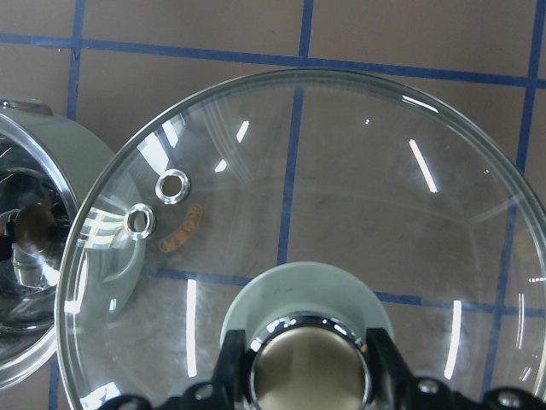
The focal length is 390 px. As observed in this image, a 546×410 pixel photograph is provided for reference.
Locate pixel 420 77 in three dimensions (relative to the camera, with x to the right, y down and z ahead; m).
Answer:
(0.145, -0.127, 0.401)

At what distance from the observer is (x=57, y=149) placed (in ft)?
1.01

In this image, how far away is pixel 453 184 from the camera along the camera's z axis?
8.90 inches

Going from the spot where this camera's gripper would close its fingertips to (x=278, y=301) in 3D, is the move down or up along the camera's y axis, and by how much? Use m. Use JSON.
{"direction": "up", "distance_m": 0.022}

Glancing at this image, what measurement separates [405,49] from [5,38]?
423 mm

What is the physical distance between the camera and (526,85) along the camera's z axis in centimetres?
39.7

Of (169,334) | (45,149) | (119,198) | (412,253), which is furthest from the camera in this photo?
(412,253)

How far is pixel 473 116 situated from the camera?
0.40 m

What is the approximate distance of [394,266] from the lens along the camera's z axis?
40.6 centimetres

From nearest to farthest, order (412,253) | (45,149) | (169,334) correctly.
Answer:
(169,334) → (45,149) → (412,253)

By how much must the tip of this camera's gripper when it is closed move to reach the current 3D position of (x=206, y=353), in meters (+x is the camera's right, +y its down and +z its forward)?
(-0.056, 0.034, 0.085)

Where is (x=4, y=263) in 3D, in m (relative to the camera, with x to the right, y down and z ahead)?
(-0.273, 0.061, 0.392)

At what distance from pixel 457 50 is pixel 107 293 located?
0.39 meters

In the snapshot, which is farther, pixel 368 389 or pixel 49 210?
pixel 49 210

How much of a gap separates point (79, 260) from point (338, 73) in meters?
0.16

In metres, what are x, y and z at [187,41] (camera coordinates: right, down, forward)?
(-0.095, -0.167, 0.410)

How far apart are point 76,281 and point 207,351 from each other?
0.09 m

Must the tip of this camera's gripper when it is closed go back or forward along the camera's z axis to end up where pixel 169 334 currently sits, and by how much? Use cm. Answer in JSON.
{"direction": "forward", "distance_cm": 7.8}

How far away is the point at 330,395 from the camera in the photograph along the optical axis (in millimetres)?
128

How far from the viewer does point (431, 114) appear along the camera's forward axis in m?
0.20

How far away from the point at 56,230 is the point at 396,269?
347 mm

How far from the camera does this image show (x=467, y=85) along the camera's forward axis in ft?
1.31

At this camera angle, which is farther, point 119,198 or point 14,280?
point 14,280

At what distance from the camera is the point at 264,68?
408 mm

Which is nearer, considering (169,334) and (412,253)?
(169,334)

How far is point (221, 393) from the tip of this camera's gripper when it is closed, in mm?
58

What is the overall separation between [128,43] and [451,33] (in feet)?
1.09
